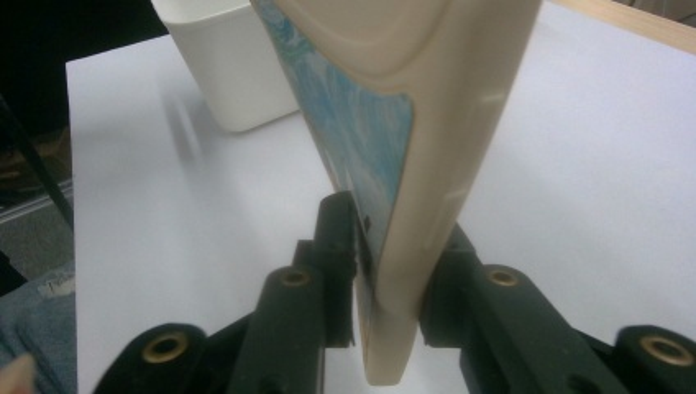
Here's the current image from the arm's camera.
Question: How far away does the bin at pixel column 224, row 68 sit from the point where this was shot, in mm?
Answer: I'd estimate 244 mm.

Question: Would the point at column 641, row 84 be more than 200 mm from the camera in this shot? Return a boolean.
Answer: true

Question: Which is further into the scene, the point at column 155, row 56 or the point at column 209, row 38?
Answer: I'd go with the point at column 155, row 56.

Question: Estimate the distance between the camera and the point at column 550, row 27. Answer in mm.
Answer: The point at column 550, row 27 sits about 356 mm away.

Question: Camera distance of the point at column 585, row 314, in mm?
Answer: The depth is 177 mm.

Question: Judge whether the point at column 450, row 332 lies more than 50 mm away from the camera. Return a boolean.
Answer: true

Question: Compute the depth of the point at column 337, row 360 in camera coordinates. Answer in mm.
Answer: The camera is 174 mm from the point at column 337, row 360.

